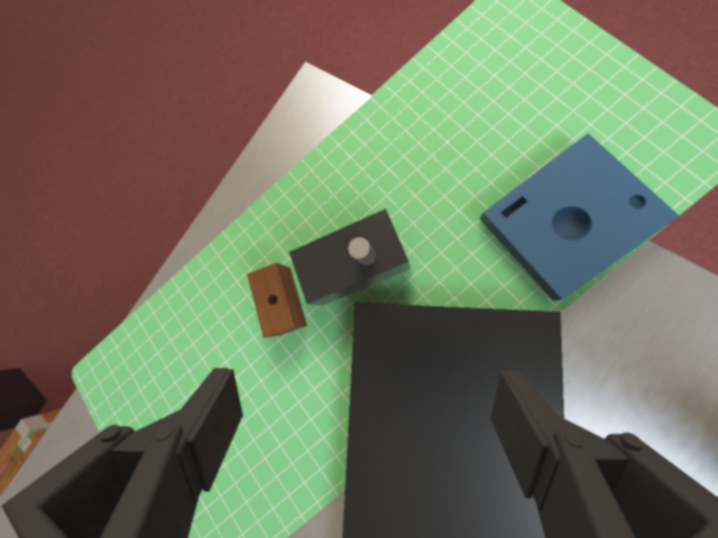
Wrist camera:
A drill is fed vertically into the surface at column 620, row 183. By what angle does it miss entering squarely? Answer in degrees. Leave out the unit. 0
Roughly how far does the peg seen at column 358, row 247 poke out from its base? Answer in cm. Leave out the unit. 3
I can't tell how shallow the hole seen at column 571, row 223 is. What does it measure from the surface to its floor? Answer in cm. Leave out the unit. 1
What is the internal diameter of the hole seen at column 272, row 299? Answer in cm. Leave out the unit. 1
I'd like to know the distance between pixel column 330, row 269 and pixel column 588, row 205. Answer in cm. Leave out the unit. 21
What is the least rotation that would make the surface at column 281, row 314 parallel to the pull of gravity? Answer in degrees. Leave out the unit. 90
